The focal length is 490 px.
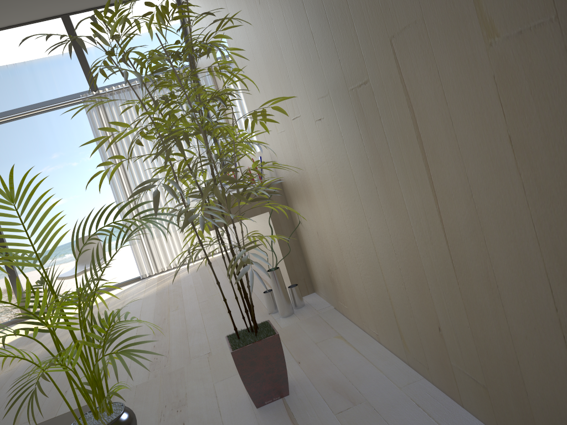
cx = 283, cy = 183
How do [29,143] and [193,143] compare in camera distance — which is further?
[29,143]

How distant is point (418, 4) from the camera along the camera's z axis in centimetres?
115

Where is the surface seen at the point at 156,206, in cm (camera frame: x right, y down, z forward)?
(-41, 7, 158)

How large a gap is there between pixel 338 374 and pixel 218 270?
110 inches

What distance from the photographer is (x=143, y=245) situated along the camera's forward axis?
5322 mm

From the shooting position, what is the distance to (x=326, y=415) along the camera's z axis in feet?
5.81

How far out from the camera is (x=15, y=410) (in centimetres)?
272

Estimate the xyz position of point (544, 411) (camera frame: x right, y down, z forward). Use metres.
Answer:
(0.62, 0.55, 1.17)

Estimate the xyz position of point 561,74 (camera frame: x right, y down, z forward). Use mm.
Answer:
(469, -183, 828)

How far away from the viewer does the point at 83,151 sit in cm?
1492

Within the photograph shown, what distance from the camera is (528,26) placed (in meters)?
0.86

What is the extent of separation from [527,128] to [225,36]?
4.48 ft

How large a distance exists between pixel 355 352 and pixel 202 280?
8.44ft

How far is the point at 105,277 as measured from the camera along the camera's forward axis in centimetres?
1503

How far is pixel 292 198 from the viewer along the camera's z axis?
9.75ft

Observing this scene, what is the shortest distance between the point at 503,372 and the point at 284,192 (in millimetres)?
1983

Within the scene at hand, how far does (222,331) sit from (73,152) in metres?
13.4

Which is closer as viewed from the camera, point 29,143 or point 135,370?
point 135,370

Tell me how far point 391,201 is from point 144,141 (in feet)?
13.8

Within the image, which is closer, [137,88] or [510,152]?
[510,152]

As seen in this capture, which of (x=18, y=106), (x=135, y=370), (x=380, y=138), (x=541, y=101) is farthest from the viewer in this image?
(x=18, y=106)

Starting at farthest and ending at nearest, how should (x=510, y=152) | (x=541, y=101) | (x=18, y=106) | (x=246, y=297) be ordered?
(x=18, y=106) > (x=246, y=297) > (x=510, y=152) > (x=541, y=101)

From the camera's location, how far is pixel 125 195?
5283 mm
